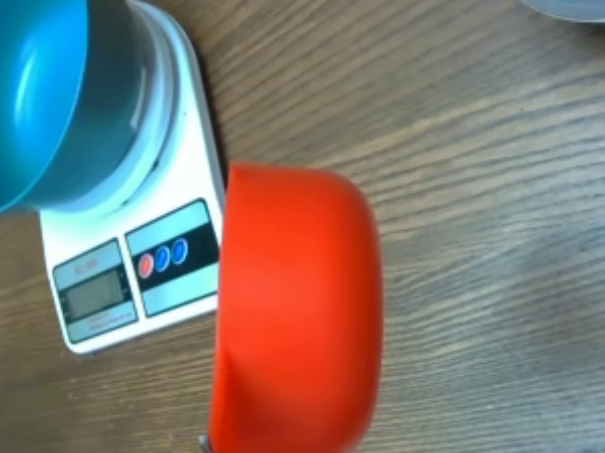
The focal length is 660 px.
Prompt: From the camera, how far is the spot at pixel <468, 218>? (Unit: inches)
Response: Around 12.5 in.

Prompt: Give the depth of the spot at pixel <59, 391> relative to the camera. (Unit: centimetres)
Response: Around 45.0 cm.

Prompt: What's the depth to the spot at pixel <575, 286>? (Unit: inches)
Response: Around 11.4 in.

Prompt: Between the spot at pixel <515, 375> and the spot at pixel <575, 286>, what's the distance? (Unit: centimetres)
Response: Around 4.6 cm.

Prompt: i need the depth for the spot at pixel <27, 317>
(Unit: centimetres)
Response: Around 47.8 cm.

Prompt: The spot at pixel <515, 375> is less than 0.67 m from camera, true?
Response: Yes.

